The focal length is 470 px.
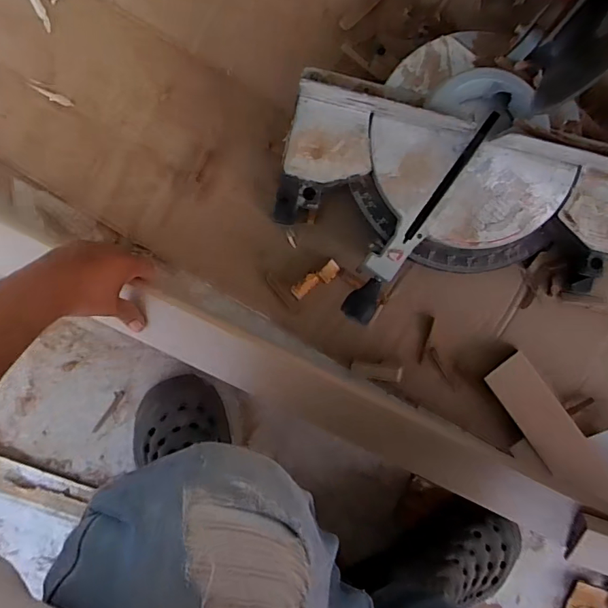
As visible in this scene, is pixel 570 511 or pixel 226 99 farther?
pixel 226 99

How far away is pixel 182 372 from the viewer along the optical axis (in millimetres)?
641

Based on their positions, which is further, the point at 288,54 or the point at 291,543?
the point at 288,54

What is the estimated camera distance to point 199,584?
20.2 cm

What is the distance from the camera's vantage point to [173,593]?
0.201 m

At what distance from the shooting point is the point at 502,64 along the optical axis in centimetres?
52.7

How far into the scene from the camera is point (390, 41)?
0.592 meters

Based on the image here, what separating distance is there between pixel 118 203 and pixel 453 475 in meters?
0.522

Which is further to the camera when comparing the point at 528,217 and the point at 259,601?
the point at 528,217

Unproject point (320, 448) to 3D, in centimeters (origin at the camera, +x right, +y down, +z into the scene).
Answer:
(2.4, 20.1, 67.4)

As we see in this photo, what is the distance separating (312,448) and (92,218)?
429mm

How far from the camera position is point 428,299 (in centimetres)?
63.1

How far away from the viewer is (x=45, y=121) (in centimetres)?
59.8

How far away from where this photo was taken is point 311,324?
640 millimetres

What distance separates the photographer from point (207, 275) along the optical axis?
2.064ft

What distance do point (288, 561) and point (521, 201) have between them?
48.8 cm

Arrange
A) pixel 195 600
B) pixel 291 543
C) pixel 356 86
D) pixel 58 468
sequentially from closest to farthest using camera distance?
pixel 195 600 < pixel 291 543 < pixel 356 86 < pixel 58 468

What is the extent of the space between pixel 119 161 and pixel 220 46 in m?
0.194

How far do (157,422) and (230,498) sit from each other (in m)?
0.400

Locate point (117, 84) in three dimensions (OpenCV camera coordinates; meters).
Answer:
(-0.235, -0.277, 0.590)

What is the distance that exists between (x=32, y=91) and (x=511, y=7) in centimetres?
60.7

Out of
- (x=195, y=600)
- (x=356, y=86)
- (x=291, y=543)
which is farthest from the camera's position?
(x=356, y=86)

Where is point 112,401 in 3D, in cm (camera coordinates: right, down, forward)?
(-25.4, 12.9, 64.5)
